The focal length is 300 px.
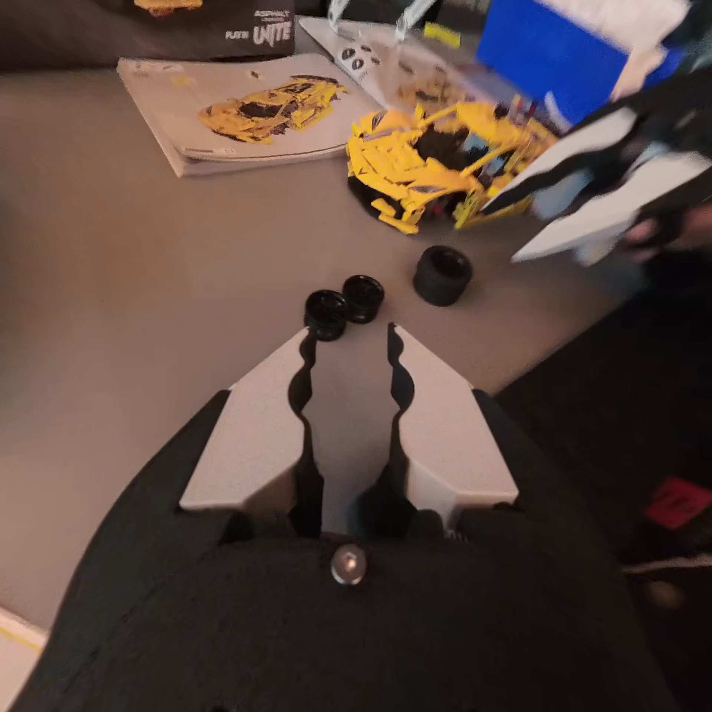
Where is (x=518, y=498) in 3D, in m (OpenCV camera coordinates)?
(0.035, 0.030, 0.064)

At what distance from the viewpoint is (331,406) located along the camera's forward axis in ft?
0.624

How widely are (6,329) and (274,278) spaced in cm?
15.6

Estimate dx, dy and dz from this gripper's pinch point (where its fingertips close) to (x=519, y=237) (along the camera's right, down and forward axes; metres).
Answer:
(0.177, -0.114, 0.171)

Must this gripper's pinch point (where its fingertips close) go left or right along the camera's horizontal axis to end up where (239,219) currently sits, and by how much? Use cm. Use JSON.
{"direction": "left", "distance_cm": 9.8}

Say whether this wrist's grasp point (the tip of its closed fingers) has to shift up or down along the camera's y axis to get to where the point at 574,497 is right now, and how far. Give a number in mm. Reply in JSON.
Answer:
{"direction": "down", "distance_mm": 45}

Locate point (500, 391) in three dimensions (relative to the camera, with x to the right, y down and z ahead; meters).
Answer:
(0.103, 0.025, 0.213)

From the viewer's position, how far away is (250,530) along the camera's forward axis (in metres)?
0.065

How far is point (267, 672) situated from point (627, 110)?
0.326m

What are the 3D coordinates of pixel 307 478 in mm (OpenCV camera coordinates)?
(-12, 30, 73)

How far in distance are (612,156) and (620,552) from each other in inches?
9.81

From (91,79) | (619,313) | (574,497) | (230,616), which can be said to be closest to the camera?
(230,616)

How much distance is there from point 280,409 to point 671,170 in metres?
0.259

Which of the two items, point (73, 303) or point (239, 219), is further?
point (239, 219)

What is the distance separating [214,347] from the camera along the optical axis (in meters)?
0.193

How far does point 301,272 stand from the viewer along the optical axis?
0.781 feet

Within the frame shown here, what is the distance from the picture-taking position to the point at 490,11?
545 mm

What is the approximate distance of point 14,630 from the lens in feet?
0.390

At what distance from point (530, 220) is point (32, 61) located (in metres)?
0.520

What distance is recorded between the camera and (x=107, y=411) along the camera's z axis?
0.163 meters

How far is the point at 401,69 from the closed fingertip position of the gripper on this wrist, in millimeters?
500

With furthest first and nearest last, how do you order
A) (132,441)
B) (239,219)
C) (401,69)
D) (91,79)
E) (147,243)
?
(401,69) > (91,79) > (239,219) > (147,243) > (132,441)

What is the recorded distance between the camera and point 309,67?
15.06 inches

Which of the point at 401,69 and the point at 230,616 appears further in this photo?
the point at 401,69

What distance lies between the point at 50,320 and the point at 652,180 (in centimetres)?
37.1

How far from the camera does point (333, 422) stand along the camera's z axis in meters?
0.186

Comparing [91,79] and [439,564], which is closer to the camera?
[439,564]
